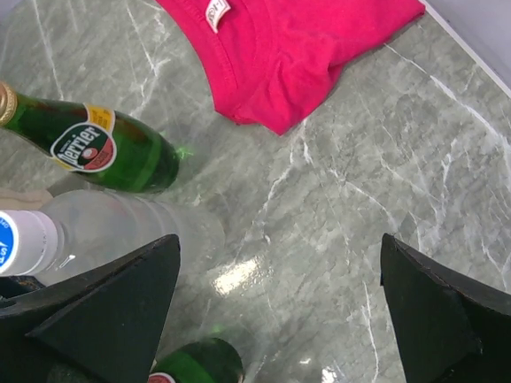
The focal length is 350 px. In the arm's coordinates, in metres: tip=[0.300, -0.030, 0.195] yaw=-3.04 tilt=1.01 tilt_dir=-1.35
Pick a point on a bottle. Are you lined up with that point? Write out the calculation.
Bottle: pixel (97, 142)
Going straight down, the gripper lands at: (325, 243)
Error right in the picture ≈ -0.152 m
Error up in the picture ≈ 0.074 m
Picture right, in the arm's axes = (cos(yaw), sin(yaw)) = (cos(-3.04), sin(-3.04)) = (-0.995, -0.101)
Picture up, in the arm's axes = (-sin(yaw), cos(yaw)) = (0.101, -0.995)
Move = error right · picture right + error up · picture up = -0.152 · (-0.995, -0.101) + 0.074 · (0.101, -0.995) = (0.159, -0.058) m
New position = tip + move = (0.300, -0.030) + (0.159, -0.058) = (0.459, -0.088) m
Length of the move = √(0.159² + (-0.058)²) = 0.169 m
Lined up (within 0.02 m)? 0.169 ≥ 0.02, so no
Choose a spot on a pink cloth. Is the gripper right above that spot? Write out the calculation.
Pink cloth: pixel (284, 43)
Going straight down, the gripper lands at: (325, 243)
Error right in the picture ≈ -0.035 m
Error up in the picture ≈ 0.198 m
Picture right, in the arm's axes = (cos(yaw), sin(yaw)) = (cos(-3.04), sin(-3.04)) = (-0.995, -0.101)
Picture up, in the arm's axes = (-sin(yaw), cos(yaw)) = (0.101, -0.995)
Move = error right · picture right + error up · picture up = -0.035 · (-0.995, -0.101) + 0.198 · (0.101, -0.995) = (0.055, -0.193) m
New position = tip + move = (0.300, -0.030) + (0.055, -0.193) = (0.355, -0.223) m
Length of the move = √(0.055² + (-0.193)²) = 0.201 m
Lined up (within 0.02 m)? 0.201 ≥ 0.02, so no
